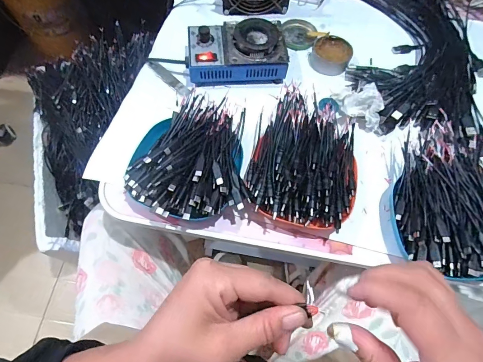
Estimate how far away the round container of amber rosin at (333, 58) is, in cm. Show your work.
Opposite edges: (308, 55), (352, 55)
True size: about 7.3 cm
Apparent size = 352 - 308 = 44 px
Focal length: about 330 px
Depth = focal length * true size / apparent size = 330 * 7.3 / 44 = 54.8 cm
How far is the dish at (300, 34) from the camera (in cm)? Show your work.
Opposite edges: (280, 30), (316, 30)
True size: about 6.3 cm
Apparent size = 316 - 280 = 36 px
Depth = focal length * true size / apparent size = 330 * 6.3 / 36 = 57.8 cm
